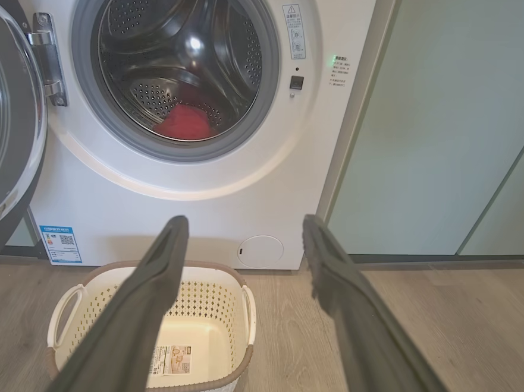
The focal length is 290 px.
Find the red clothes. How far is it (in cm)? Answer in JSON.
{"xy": [182, 122], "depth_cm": 54.5}
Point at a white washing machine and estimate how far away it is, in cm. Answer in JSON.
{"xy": [209, 180], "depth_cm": 60.9}
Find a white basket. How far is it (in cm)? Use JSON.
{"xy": [71, 299], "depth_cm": 49.0}
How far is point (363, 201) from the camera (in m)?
0.667
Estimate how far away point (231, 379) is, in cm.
39.9
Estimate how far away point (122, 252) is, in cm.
68.0
